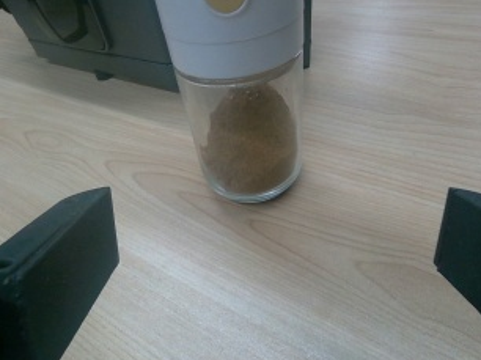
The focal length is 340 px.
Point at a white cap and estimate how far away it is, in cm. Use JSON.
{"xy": [231, 27], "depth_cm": 11.5}
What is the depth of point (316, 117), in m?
0.24
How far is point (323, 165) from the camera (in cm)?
20.1
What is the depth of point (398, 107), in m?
0.23
